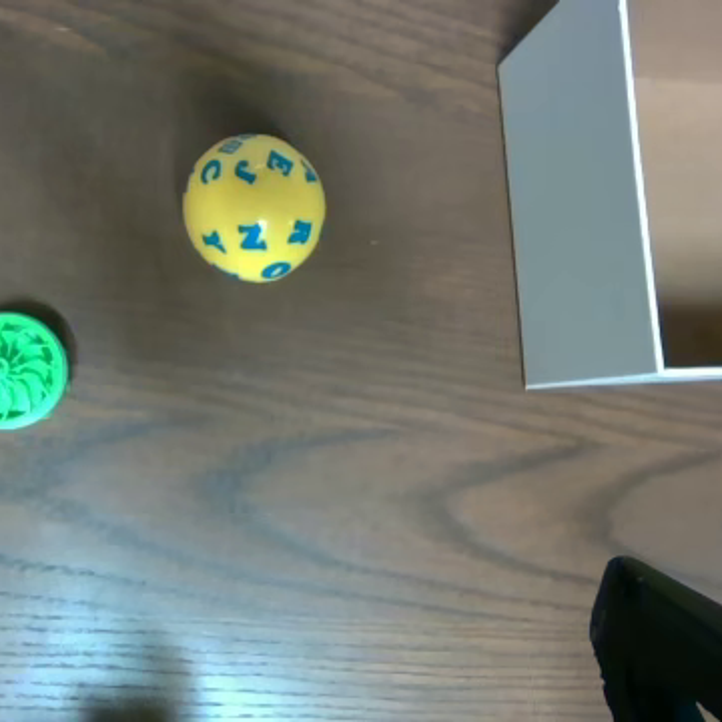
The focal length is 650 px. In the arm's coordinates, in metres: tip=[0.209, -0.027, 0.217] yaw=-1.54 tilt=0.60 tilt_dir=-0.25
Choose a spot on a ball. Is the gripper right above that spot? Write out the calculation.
Ball: pixel (255, 189)
Where the gripper would land: (184, 485)
Offset right in the image ≈ 0.022 m
Offset up in the image ≈ 0.126 m
Image right, in the arm's axes = (cos(yaw), sin(yaw)) = (cos(-1.54), sin(-1.54)) = (0.031, -1.000)
Image up, in the arm's axes = (-sin(yaw), cos(yaw)) = (1.000, 0.031)
Move = offset right × image right + offset up × image up = 0.022 × (0.031, -1.000) + 0.126 × (1.000, 0.031) = (0.127, -0.018) m
New position = tip + move = (0.209, -0.027) + (0.127, -0.018) = (0.336, -0.045) m
Length of the move = √(0.127² + (-0.018)²) = 0.128 m
Lined up (within 0.02 m)? 0.128 ≥ 0.02, so no
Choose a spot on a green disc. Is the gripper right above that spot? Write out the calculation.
Green disc: pixel (5, 359)
Where the gripper would land: (184, 485)
Offset right in the image ≈ -0.082 m
Offset up in the image ≈ 0.056 m
Image right, in the arm's axes = (cos(yaw), sin(yaw)) = (cos(-1.54), sin(-1.54)) = (0.031, -1.000)
Image up, in the arm's axes = (-sin(yaw), cos(yaw)) = (1.000, 0.031)
Move = offset right × image right + offset up × image up = -0.082 × (0.031, -1.000) + 0.056 × (1.000, 0.031) = (0.053, 0.084) m
New position = tip + move = (0.209, -0.027) + (0.053, 0.084) = (0.262, 0.057) m
Length of the move = √(0.053² + 0.084²) = 0.099 m
Lined up (within 0.02 m)? 0.099 ≥ 0.02, so no
